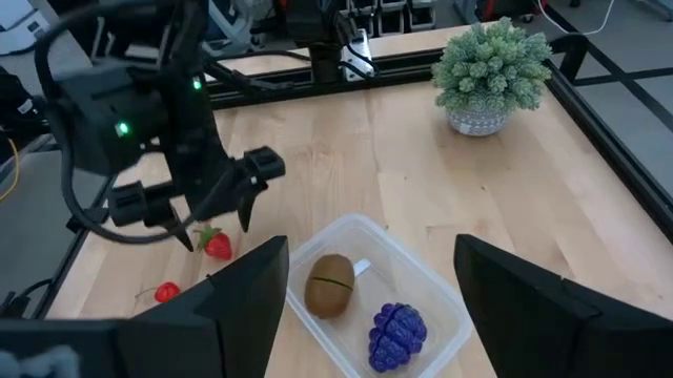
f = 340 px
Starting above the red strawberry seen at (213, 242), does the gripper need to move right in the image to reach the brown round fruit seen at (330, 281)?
yes

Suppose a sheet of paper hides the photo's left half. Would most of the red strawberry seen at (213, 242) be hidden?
yes

